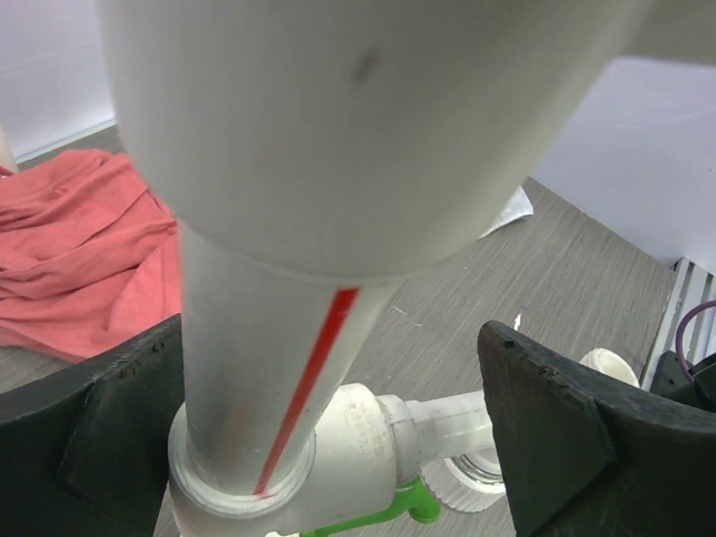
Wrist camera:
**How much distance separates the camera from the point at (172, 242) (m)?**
0.463 metres

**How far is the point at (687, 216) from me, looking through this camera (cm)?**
70.1 centimetres

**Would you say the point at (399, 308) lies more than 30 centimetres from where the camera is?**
yes

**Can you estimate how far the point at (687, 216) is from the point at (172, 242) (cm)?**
69.6 centimetres

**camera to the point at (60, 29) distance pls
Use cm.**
51.5 centimetres

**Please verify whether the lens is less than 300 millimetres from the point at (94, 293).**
no

